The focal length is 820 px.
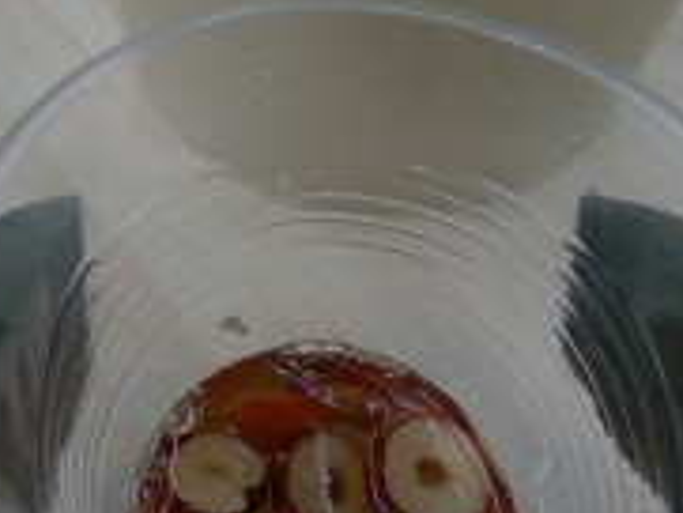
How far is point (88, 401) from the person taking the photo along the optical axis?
120 mm

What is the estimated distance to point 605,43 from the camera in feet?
0.514

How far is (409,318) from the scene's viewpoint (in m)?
0.154

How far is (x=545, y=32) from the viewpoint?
143 millimetres
